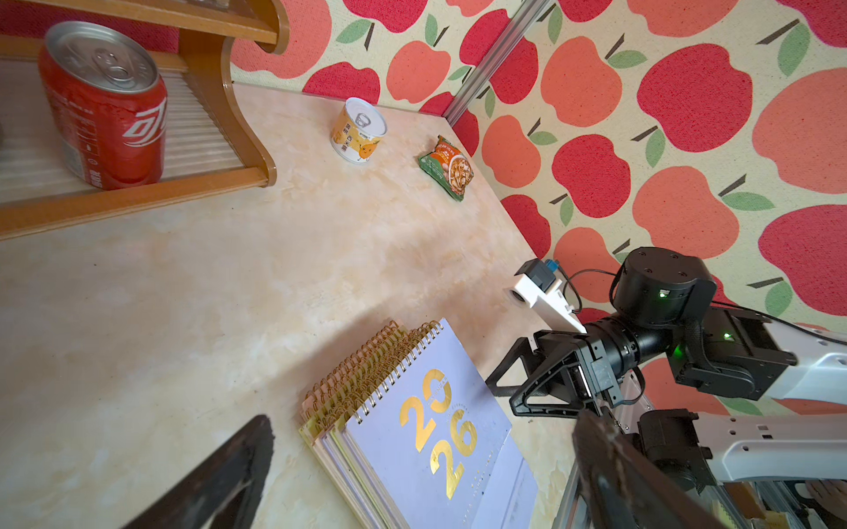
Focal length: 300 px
the yellow can seen at x=360, y=129 depth from viewpoint: 0.448m
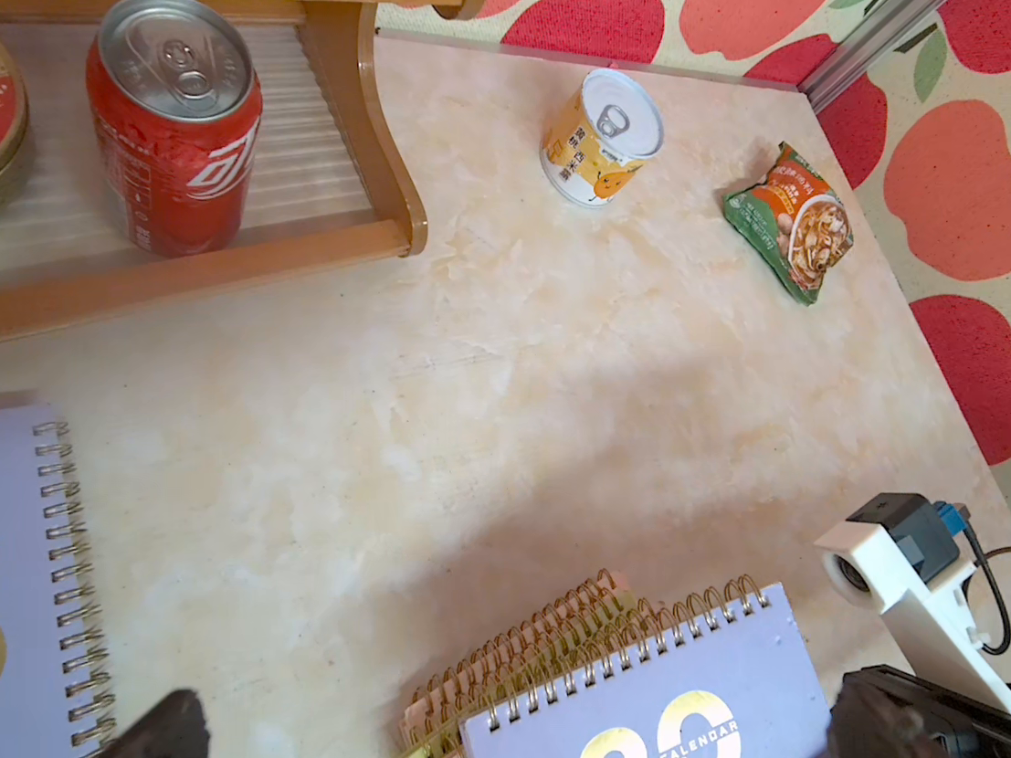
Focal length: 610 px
the green snack packet depth from viewpoint: 0.563m
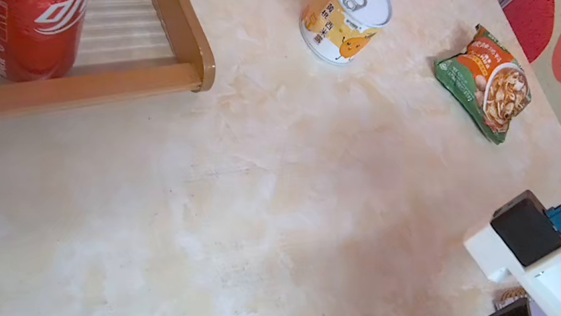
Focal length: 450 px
the green snack packet depth from viewpoint: 0.552m
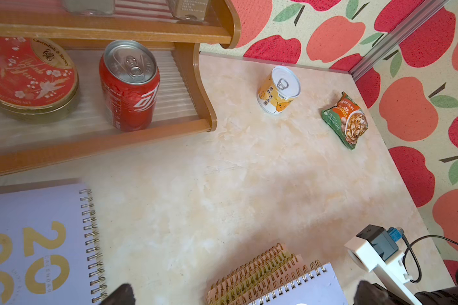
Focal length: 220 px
the green snack packet depth from viewpoint: 0.559m
